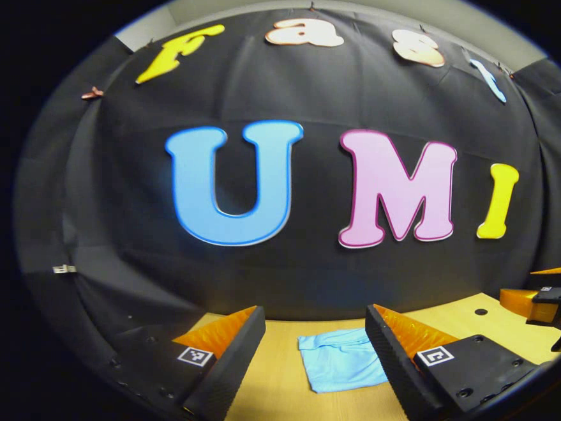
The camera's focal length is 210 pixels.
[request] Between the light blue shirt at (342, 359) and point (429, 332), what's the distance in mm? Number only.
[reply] 455
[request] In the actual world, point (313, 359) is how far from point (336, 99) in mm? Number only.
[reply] 724
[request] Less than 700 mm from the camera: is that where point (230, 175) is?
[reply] yes
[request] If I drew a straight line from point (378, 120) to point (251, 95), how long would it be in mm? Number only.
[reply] 311
